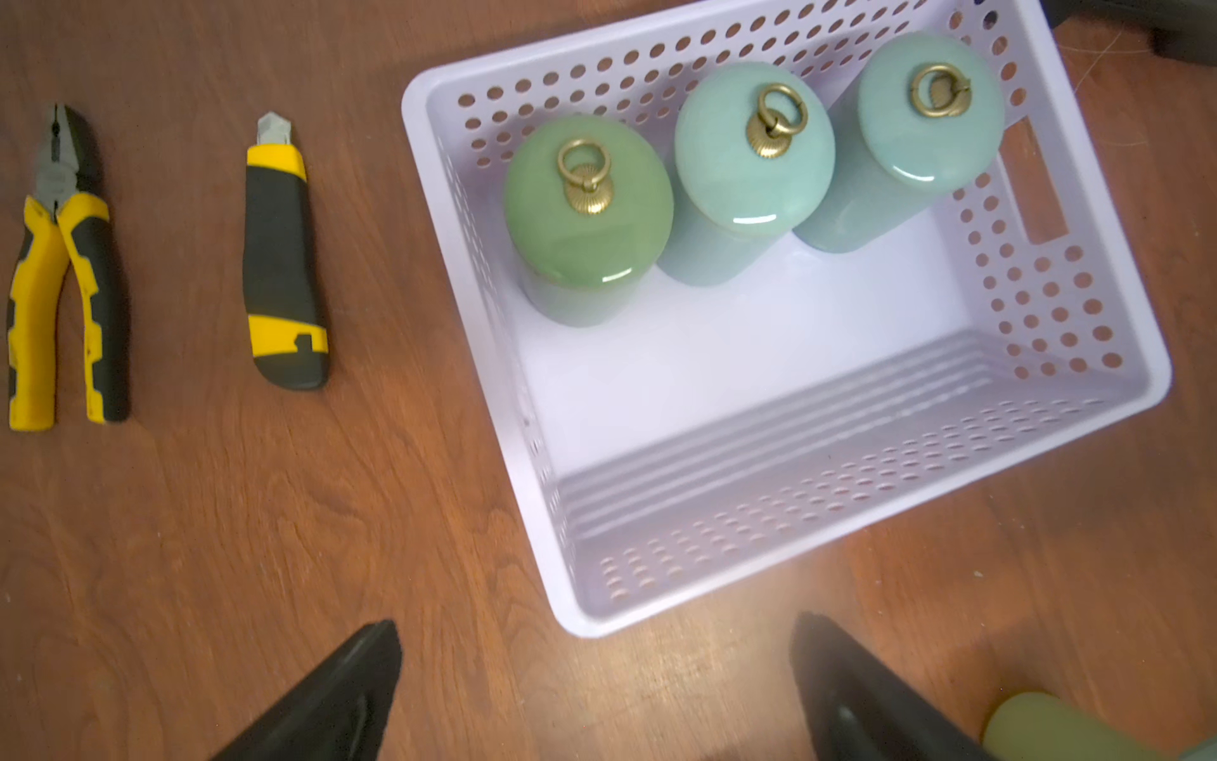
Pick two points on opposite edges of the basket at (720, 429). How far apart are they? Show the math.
Physical span ≈ 34.0 cm
Edges: (476, 366), (1090, 145)
Apparent span = sqrt((1090 - 476)^2 + (366 - 145)^2) = 653 px
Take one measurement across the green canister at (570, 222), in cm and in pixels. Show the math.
Physical span ≈ 7.7 cm
Edges: (511, 238), (672, 196)
Apparent span = sqrt((672 - 511)^2 + (238 - 196)^2) = 166 px
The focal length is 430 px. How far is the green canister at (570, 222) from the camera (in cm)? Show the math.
Distance from the camera = focal length * physical span / apparent span = 430 * 7.7 / 166 = 19.9 cm
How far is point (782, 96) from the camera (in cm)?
20.0
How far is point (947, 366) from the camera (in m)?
0.298
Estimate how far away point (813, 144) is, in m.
0.202
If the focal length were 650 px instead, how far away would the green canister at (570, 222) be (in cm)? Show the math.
Distance from the camera = focal length * physical span / apparent span = 650 * 7.7 / 166 = 30.2 cm
